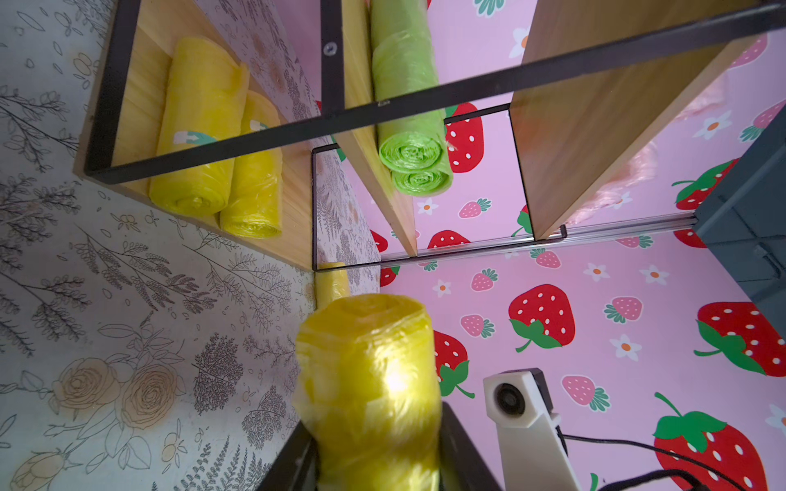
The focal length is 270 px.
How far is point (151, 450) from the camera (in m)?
0.19
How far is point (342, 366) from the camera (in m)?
0.07
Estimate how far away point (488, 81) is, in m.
0.11
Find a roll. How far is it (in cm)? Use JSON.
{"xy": [370, 383], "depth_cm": 6.7}
